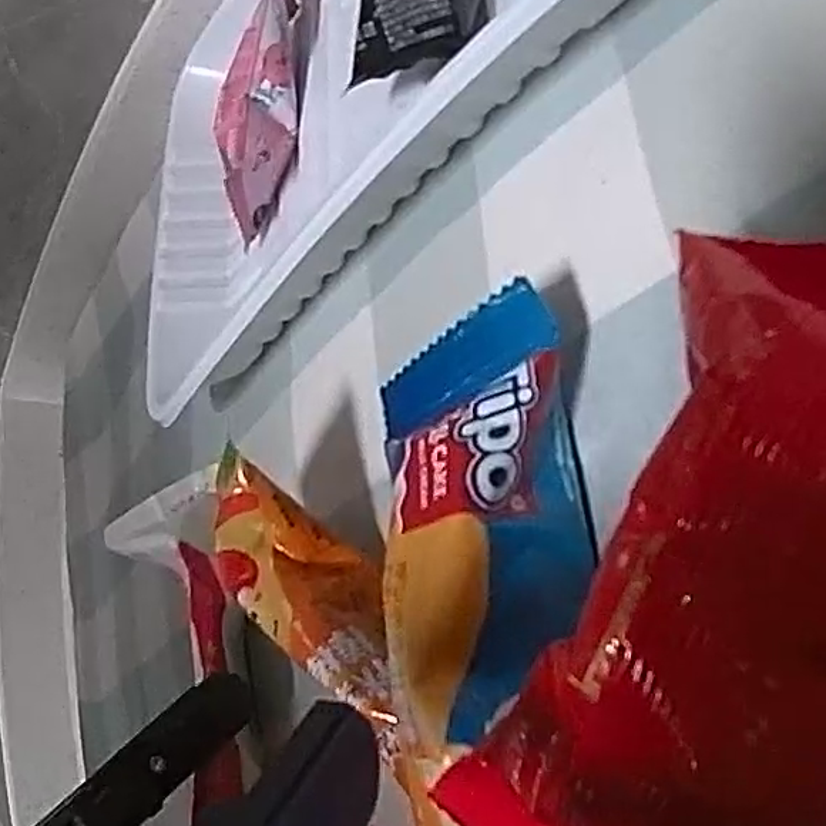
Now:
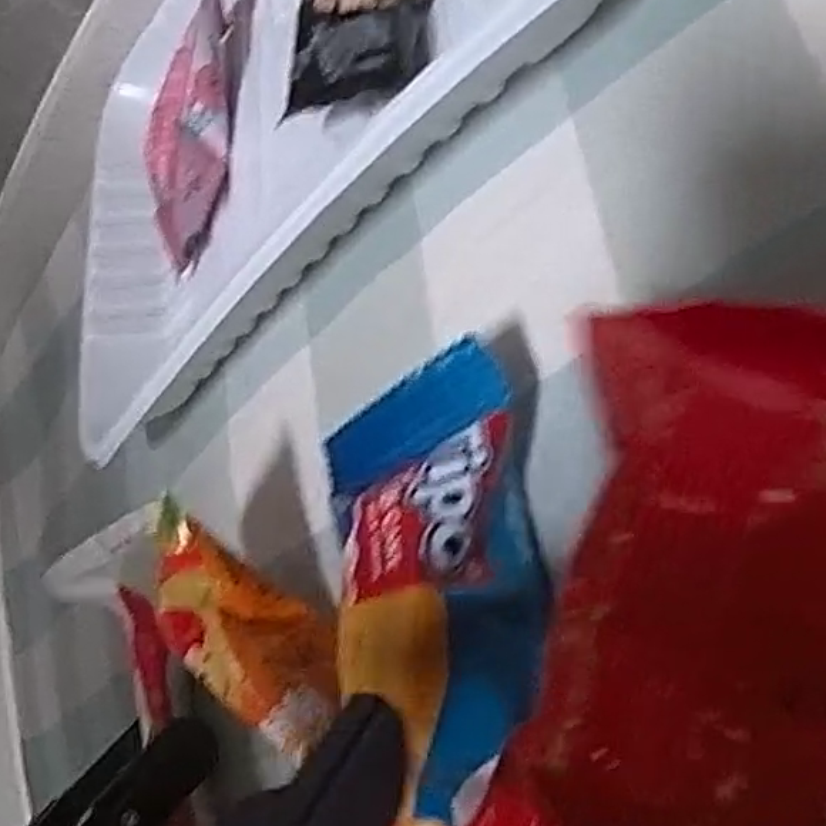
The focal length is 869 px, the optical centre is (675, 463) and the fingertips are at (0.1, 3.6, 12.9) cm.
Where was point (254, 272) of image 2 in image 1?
[316, 231]
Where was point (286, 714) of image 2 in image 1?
[332, 653]
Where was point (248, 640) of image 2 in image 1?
[300, 581]
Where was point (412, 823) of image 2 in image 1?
[444, 754]
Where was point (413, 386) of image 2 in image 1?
[466, 329]
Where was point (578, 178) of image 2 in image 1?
[629, 134]
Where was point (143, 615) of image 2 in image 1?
[200, 568]
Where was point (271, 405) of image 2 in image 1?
[333, 362]
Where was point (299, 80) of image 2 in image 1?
[364, 50]
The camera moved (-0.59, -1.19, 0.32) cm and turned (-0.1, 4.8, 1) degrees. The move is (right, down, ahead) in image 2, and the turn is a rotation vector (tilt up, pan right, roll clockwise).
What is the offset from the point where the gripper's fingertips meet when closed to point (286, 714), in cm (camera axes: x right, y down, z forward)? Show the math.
Same point in image 1: (332, 653)
Lens distortion: too large to triangulate
Depth by eye ≈ 17.4 cm
Right of the camera ≈ -8.7 cm
Down from the camera ≈ 5.6 cm
Offset = (right, down, depth) - fingertips = (-8.7, 5.6, 17.4) - (0.1, 3.6, 12.9) = (-8.8, 2.0, 4.5) cm
Between the fingers? no
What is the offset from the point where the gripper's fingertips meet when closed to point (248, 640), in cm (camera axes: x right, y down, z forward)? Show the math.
Same point in image 1: (300, 581)
Lens distortion: too large to triangulate
Depth by eye ≈ 18.4 cm
Right of the camera ≈ -10.1 cm
Down from the camera ≈ 4.2 cm
Offset = (right, down, depth) - fingertips = (-10.1, 4.2, 18.4) - (0.1, 3.6, 12.9) = (-10.2, 0.6, 5.5) cm
Between the fingers? no
